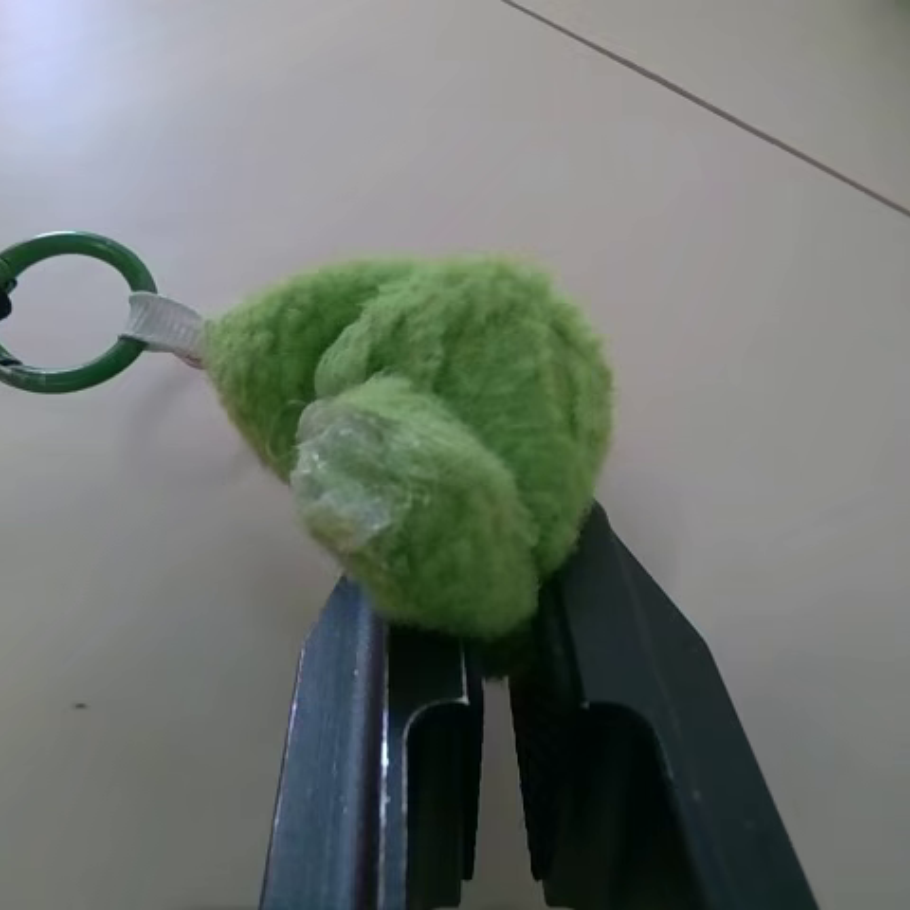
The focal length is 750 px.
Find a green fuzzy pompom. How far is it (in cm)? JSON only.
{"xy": [421, 435], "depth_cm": 6.3}
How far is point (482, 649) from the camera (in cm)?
6.8
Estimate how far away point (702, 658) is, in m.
0.065
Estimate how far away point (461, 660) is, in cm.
6.4
